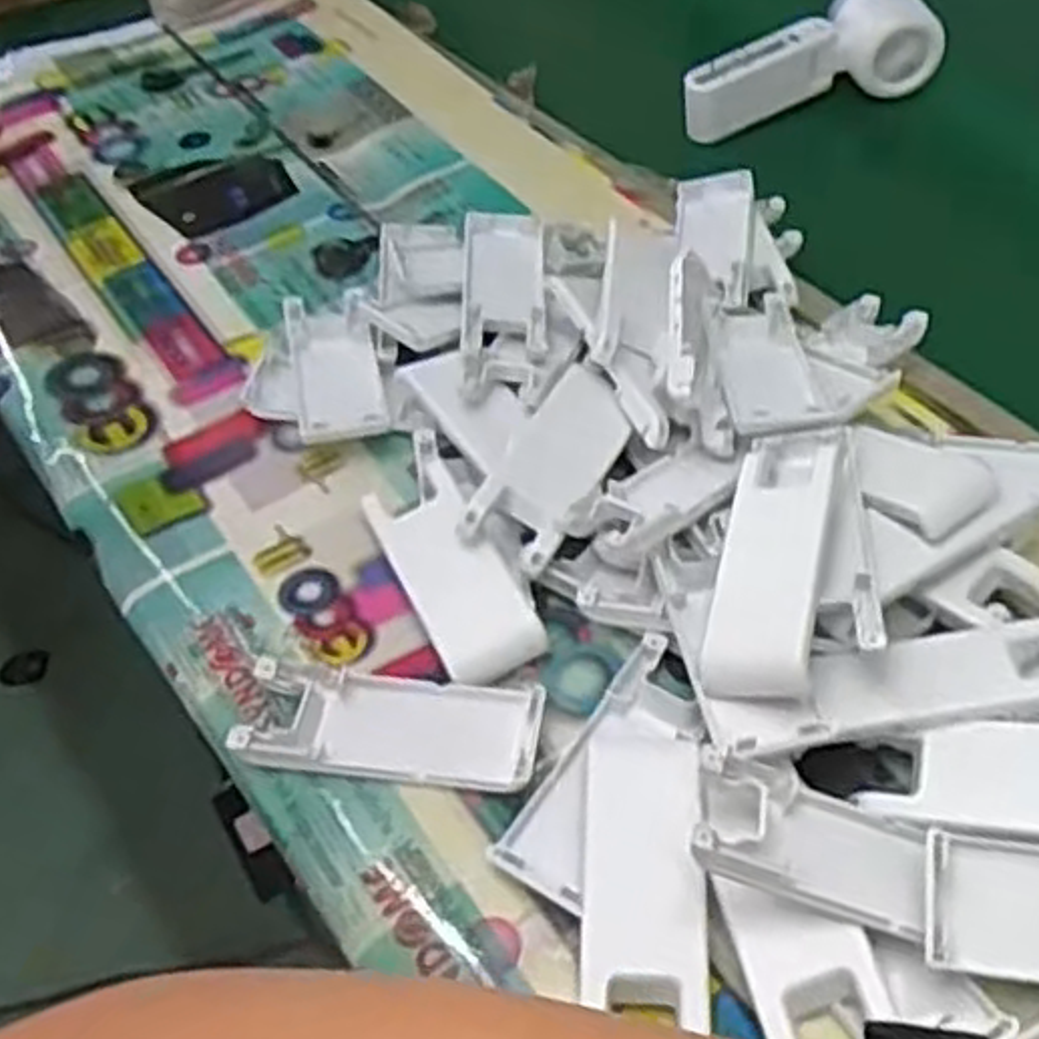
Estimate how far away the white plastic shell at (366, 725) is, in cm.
43.3
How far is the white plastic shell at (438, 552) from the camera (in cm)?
48.5
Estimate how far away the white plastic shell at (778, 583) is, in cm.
43.9
